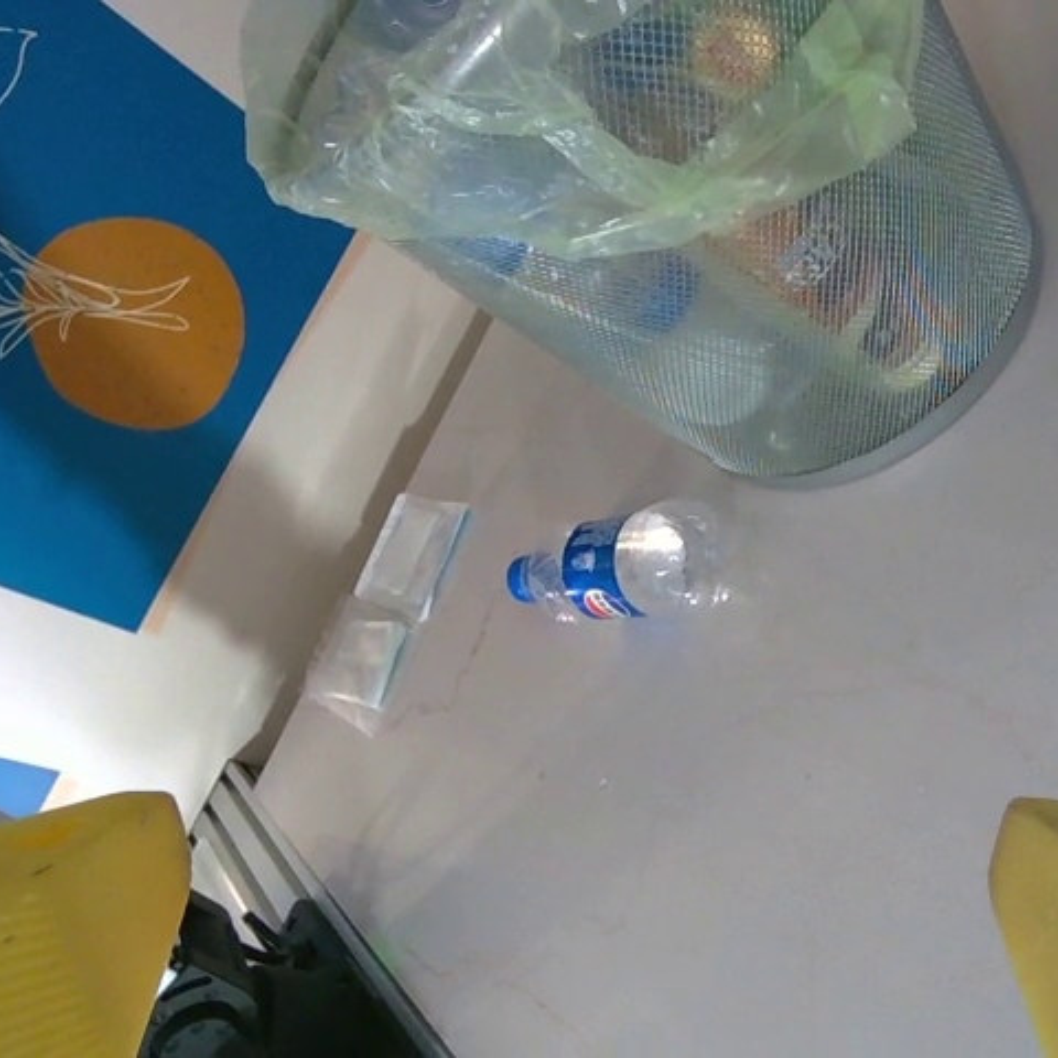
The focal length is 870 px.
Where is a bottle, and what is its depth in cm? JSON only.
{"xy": [649, 563], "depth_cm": 44.5}
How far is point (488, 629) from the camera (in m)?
0.59
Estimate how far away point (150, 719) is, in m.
0.73
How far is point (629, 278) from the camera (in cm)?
32.2
